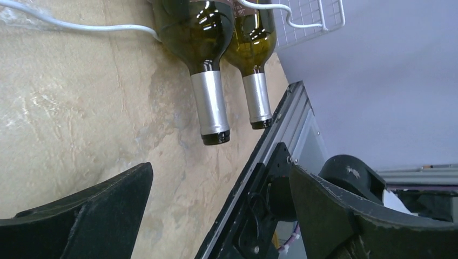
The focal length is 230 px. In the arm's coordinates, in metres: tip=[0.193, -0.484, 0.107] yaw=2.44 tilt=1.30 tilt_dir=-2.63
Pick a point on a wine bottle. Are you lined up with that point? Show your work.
Wine bottle: pixel (193, 21)
Where the gripper would land, going straight down: (139, 176)
Gap right in the image ≈ -0.007 m (measured in the arm's xy plane; from this camera angle, the point appears right of the landing spot)
Gap up in the image ≈ 0.123 m
Image right, in the arm's axes = (cos(yaw), sin(yaw)) = (cos(2.44), sin(2.44)) = (-0.764, 0.645)
Image up, in the arm's axes = (-sin(yaw), cos(yaw)) = (-0.645, -0.764)
Move = gap right × image right + gap up × image up = -0.007 × (-0.764, 0.645) + 0.123 × (-0.645, -0.764) = (-0.074, -0.098) m
Target = tip + move = (0.193, -0.484) + (-0.074, -0.098) = (0.119, -0.582) m
Distance to move = √((-0.074)² + (-0.098)²) = 0.123 m
Lined up (within 0.02 m)? 0.123 ≥ 0.02, so no
